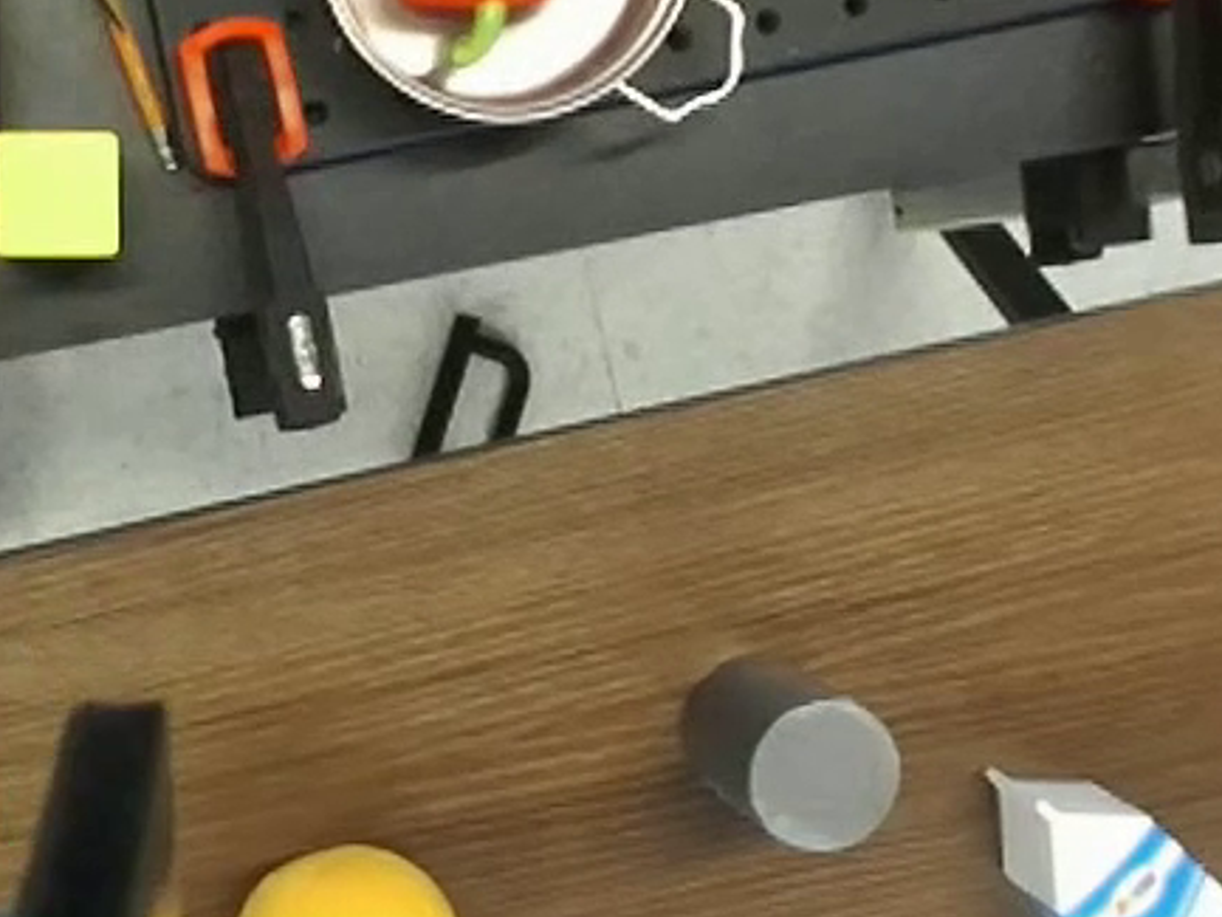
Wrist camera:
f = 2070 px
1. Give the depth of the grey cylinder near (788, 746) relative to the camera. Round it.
56 centimetres
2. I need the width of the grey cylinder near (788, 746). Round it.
4 centimetres
